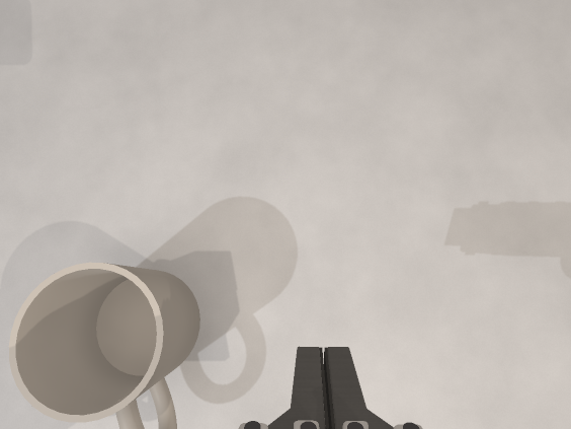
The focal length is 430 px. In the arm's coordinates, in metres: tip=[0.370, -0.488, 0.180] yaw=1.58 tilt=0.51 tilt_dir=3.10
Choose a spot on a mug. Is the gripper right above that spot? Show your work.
Mug: pixel (103, 342)
Where the gripper would land: (304, 332)
Offset right in the picture ~ -0.129 m
Offset up in the picture ~ -0.006 m
Picture right, in the arm's axes = (cos(yaw), sin(yaw)) = (cos(1.58), sin(1.58)) = (-0.009, 1.000)
Picture up, in the arm's axes = (-sin(yaw), cos(yaw)) = (-1.000, -0.009)
Move = offset right * picture right + offset up * picture up = -0.129 * (-0.009, 1.000) + (-0.006) * (-1.000, -0.009) = (0.007, -0.129) m
New position = tip + move = (0.370, -0.488) + (0.007, -0.129) = (0.377, -0.617) m
Length of the move = sqrt(0.007**2 + (-0.129)**2) = 0.129 m
Lined up (within 0.02 m)? 0.129 >= 0.02, so no
